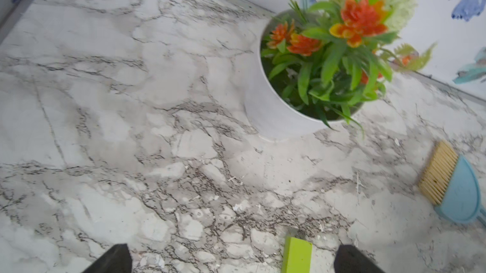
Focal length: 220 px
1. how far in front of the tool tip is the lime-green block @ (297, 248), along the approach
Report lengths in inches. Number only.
4.5
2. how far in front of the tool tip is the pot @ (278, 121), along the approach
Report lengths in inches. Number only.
5.9
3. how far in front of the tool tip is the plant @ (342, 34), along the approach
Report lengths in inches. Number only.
3.5
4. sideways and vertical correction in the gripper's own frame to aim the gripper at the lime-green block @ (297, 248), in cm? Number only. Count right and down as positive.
(8.2, 15.3)
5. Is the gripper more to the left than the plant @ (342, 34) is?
Yes
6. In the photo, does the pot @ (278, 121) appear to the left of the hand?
No
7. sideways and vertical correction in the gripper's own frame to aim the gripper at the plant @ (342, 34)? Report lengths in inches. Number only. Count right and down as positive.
(2.8, -3.1)
